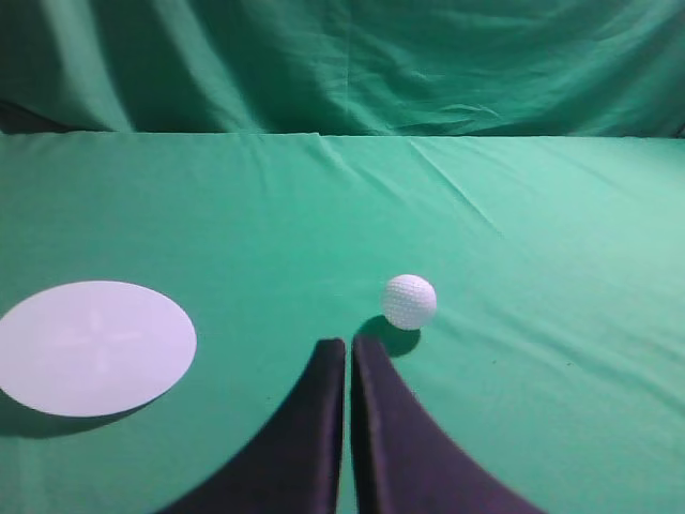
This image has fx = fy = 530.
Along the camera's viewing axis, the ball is 14 inches out.
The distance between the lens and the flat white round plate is 13 inches.
